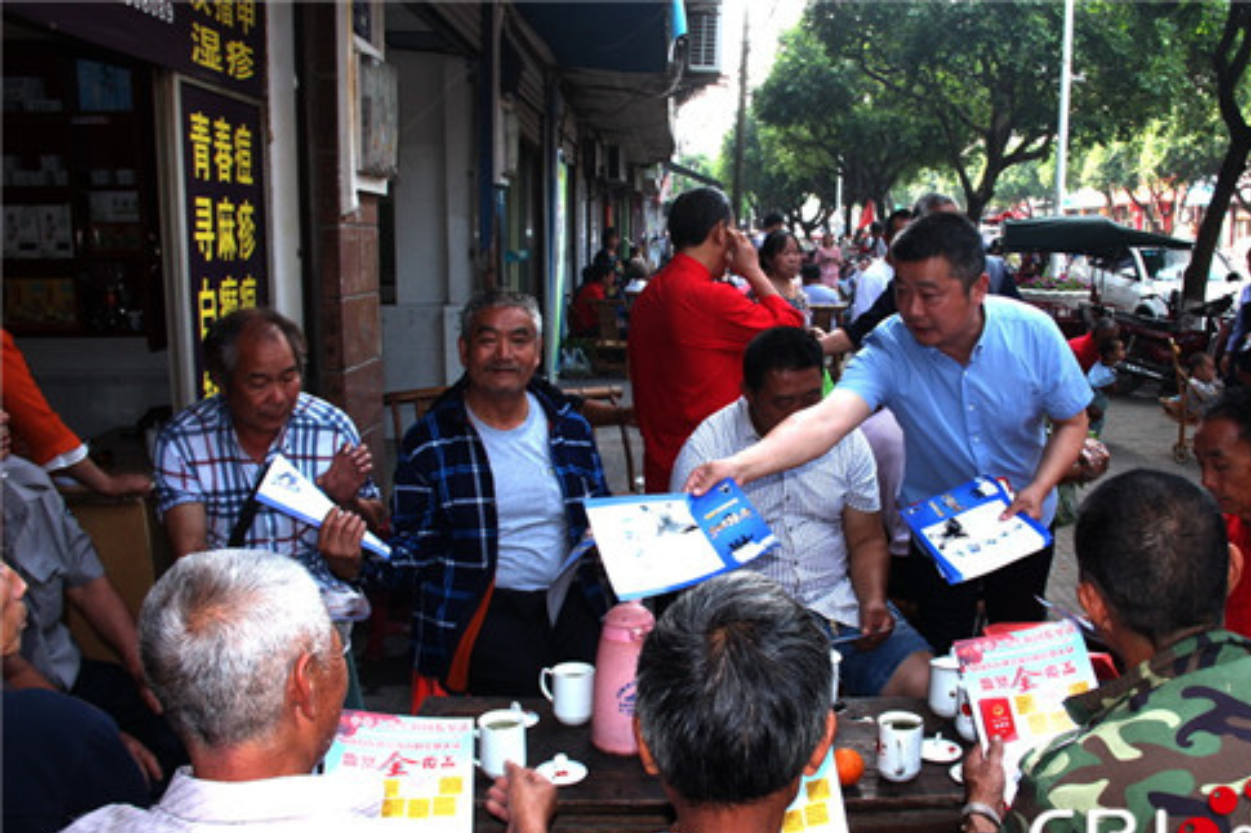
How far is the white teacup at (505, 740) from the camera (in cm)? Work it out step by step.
Endpoints: (496, 709), (496, 779)
True span: about 13.5 cm
Span in pixels = 779 - 709 = 70 px
Focal length: about 1110 px
Depth = focal length * true span / span in pixels = 1110 * 13.5 / 70 = 214.1 cm
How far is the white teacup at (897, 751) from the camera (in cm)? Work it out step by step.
Endpoints: (900, 710), (900, 782)
True span: about 14.0 cm
Span in pixels = 782 - 710 = 72 px
Depth = focal length * true span / span in pixels = 1110 * 14.0 / 72 = 215.8 cm
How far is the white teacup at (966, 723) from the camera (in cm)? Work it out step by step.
Endpoints: (961, 701), (970, 744)
True span: about 9.1 cm
Span in pixels = sqrt((970 - 961)^2 + (744 - 701)^2) = 44 px
Depth = focal length * true span / span in pixels = 1110 * 9.1 / 44 = 229.6 cm
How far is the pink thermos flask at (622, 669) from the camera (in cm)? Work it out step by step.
Endpoints: (630, 601), (611, 754)
True span: about 30.8 cm
Span in pixels = sqrt((630 - 611)^2 + (754 - 601)^2) = 154 px
Depth = focal length * true span / span in pixels = 1110 * 30.8 / 154 = 222.0 cm
